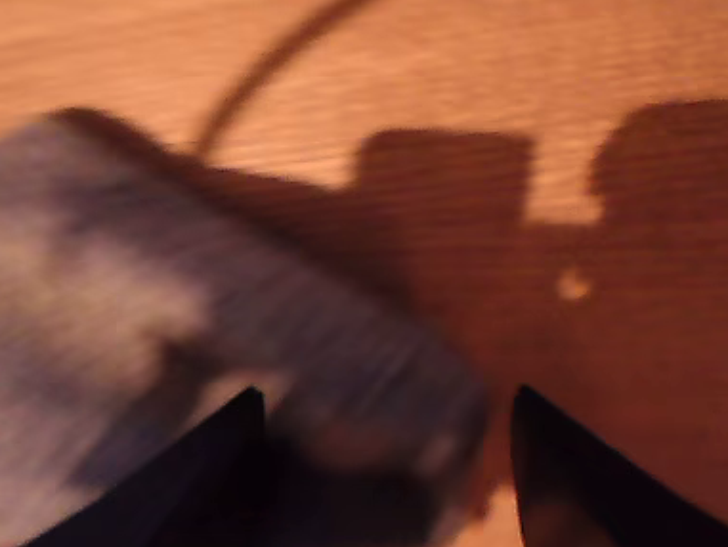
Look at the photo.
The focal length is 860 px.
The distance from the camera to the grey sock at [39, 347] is 5.6 inches.
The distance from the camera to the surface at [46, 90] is 6.1 inches.
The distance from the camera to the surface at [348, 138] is 5.7 inches.
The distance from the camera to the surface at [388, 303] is 5.8 inches.
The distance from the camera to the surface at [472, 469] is 5.9 inches.
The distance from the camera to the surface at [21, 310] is 5.6 inches.
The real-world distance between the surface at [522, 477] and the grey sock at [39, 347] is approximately 3.1 inches.
